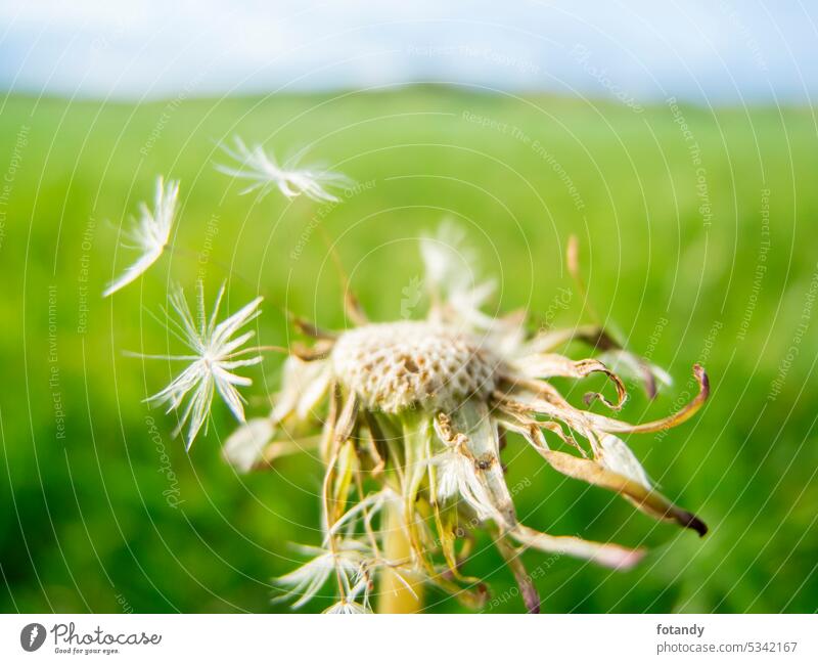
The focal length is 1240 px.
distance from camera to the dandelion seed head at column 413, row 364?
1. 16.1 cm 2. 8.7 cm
2
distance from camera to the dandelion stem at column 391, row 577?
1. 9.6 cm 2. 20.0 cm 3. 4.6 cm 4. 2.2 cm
1
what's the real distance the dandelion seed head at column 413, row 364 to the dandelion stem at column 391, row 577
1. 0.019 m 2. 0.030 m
1
